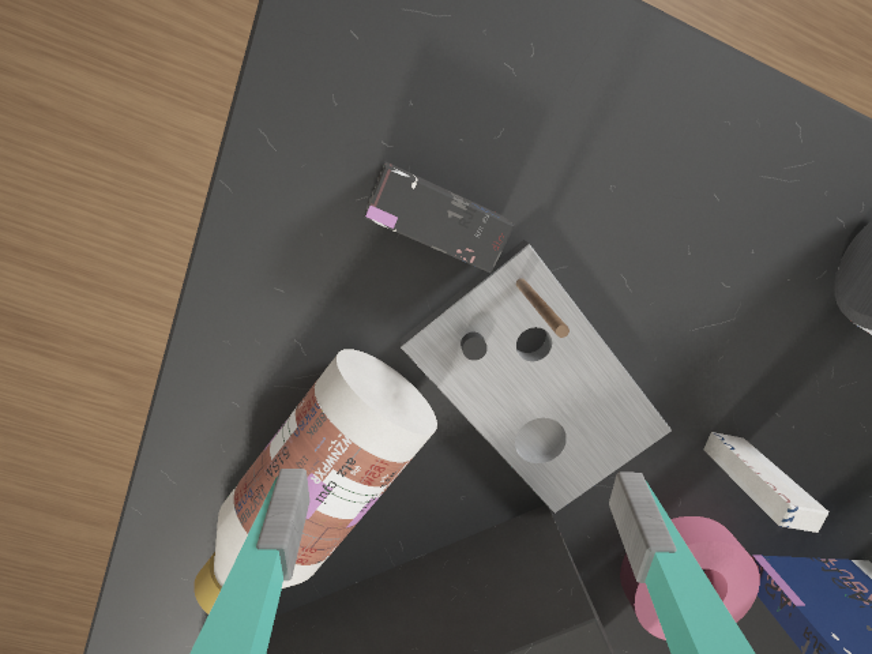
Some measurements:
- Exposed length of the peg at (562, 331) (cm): 6
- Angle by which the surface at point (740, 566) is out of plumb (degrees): 90
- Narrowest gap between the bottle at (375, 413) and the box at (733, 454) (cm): 14
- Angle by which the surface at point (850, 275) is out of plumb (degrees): 0
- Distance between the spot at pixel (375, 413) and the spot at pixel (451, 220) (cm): 8
